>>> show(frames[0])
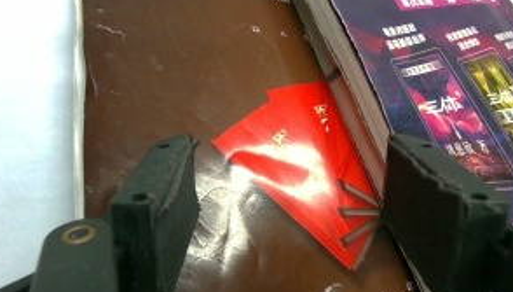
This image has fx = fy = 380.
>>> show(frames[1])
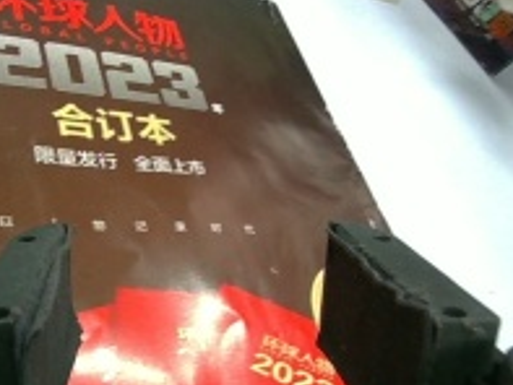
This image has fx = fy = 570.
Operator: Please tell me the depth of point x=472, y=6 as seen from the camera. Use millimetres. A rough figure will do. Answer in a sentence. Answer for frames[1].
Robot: The depth is 391 mm.
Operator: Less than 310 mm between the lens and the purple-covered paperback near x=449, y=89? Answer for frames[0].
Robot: Yes.
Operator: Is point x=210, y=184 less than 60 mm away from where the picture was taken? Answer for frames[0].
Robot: No.
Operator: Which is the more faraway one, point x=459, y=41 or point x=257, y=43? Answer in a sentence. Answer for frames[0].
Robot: Point x=459, y=41 is further away.
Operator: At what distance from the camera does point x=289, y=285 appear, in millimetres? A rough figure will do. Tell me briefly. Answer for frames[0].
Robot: Depth: 114 mm.
